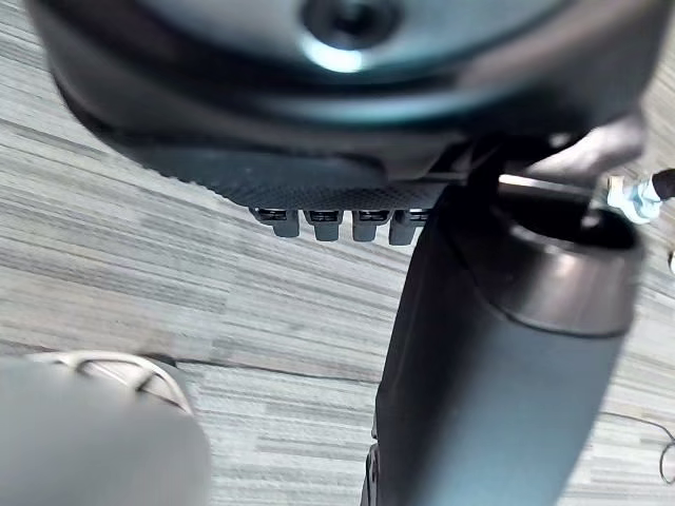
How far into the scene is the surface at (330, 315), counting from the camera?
That's 61.7 cm.
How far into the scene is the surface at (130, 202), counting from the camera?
That's 51.8 cm.
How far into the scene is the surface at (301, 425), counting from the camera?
That's 59.0 cm.
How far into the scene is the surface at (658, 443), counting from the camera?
That's 93.7 cm.
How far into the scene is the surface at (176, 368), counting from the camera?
That's 51.8 cm.
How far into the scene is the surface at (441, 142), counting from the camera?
That's 5.1 cm.
